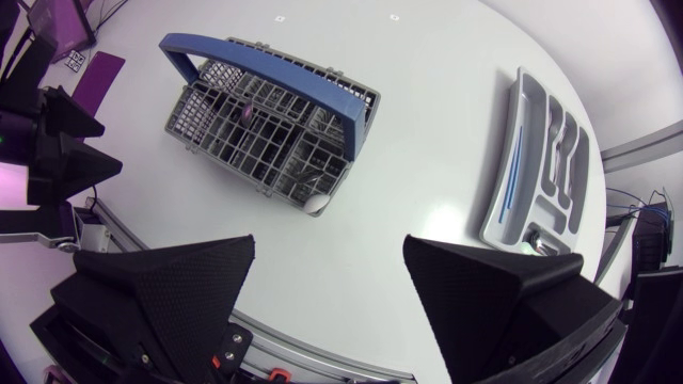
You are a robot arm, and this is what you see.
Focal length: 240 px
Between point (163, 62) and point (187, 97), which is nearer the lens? Point (187, 97)
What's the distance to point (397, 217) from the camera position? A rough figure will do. 348mm
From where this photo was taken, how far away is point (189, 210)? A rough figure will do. 343mm
